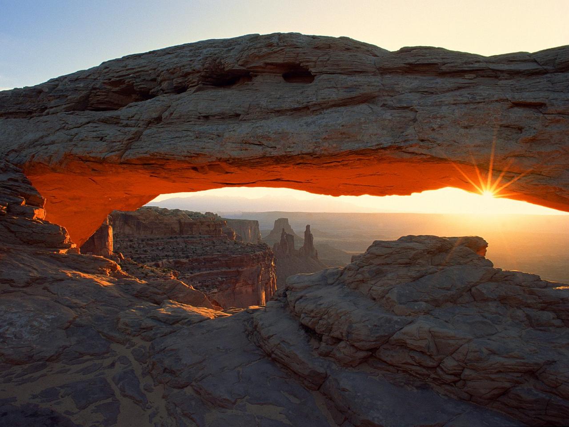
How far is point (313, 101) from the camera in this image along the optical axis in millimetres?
10602

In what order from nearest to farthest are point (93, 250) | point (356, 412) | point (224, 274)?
point (356, 412) < point (93, 250) < point (224, 274)

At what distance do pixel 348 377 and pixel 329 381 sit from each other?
1.32 feet

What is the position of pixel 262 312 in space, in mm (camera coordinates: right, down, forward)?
(-615, 2834, 9398)

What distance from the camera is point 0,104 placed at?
13336 millimetres

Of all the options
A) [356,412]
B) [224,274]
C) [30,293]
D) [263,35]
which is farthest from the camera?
[224,274]

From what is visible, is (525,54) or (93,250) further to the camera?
(93,250)

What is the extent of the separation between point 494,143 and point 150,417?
10573mm

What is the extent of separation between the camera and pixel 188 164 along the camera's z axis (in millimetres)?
11234

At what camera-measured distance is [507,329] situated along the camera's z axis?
648 centimetres

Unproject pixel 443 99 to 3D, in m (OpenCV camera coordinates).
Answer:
(4.65, -3.33, 9.61)

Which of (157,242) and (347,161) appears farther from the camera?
(157,242)

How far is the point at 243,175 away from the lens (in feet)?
39.5

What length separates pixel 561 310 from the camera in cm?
668

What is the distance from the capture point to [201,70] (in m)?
12.1

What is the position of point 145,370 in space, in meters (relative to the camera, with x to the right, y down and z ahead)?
(-3.29, 3.73, 7.81)

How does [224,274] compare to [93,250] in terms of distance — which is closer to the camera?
[93,250]

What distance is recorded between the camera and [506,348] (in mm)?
5988

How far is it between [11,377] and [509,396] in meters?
9.92

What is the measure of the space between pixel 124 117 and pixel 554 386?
1388 centimetres

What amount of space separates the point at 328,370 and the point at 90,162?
10585mm

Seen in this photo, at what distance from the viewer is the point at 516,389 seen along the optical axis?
571 cm

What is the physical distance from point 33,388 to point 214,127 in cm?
831
